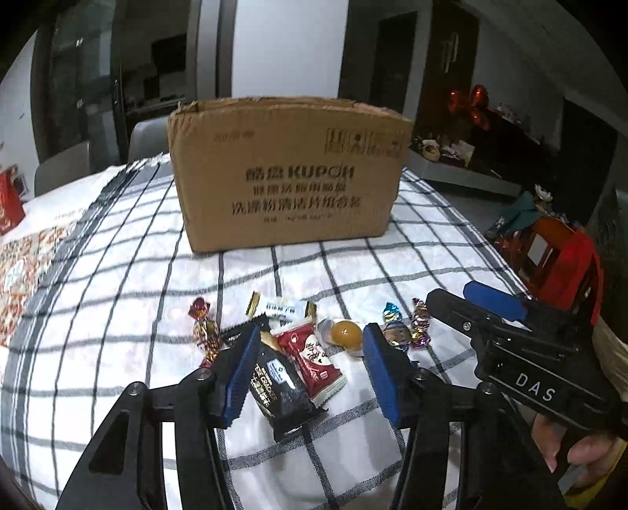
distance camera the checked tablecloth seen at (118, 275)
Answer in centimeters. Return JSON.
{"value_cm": 21.4}

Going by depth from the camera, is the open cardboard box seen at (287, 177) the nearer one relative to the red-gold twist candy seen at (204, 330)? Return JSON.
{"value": false}

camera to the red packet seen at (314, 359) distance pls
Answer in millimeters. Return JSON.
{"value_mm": 157}

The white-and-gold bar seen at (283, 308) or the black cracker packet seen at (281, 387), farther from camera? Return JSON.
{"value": "white-and-gold bar"}

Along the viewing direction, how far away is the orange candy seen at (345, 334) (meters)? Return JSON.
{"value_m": 0.180}

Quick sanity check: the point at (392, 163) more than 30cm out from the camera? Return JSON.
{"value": false}

